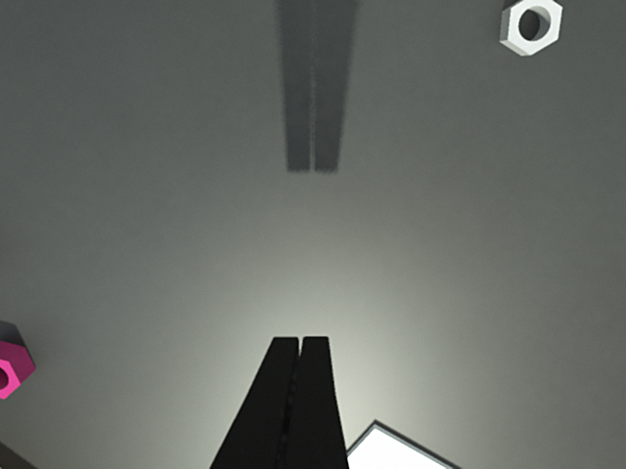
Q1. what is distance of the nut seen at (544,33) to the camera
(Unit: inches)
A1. 4.5 in.

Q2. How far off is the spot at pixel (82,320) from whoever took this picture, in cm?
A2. 15.7 cm.

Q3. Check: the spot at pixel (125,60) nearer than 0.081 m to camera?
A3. No.

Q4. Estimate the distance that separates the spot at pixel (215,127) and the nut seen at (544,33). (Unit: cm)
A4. 9.3 cm.

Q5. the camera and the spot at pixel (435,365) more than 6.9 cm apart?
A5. Yes.

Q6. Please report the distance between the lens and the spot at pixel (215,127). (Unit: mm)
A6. 132 mm.

